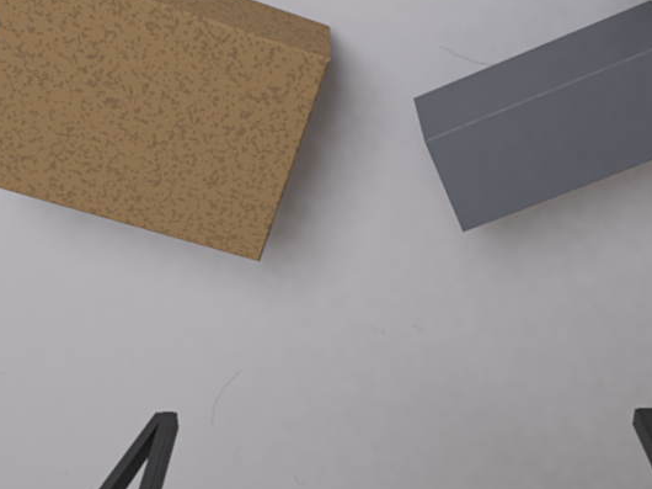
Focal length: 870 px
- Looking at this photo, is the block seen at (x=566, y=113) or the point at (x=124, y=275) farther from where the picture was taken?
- The point at (x=124, y=275)
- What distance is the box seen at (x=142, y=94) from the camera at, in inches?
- 8.5 in
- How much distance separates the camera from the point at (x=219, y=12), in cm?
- 21.5 cm
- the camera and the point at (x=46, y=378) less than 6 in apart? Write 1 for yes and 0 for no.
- 0
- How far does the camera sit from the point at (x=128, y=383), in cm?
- 30.2 cm
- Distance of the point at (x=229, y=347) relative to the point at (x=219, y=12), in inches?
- 4.8 in
